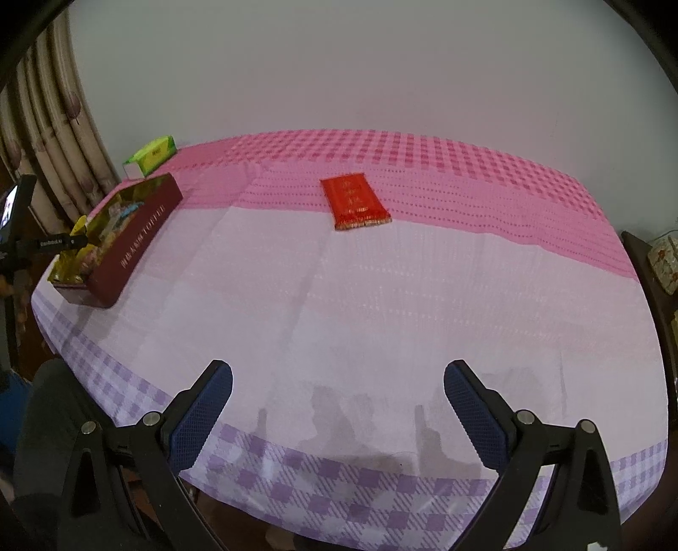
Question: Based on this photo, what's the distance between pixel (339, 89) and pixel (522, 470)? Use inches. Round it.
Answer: approx 22 inches

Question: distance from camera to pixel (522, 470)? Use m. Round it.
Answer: The depth is 0.04 meters.

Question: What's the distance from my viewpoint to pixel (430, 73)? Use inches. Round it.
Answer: Somewhere near 13 inches.

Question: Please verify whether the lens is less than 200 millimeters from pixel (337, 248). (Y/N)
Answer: N

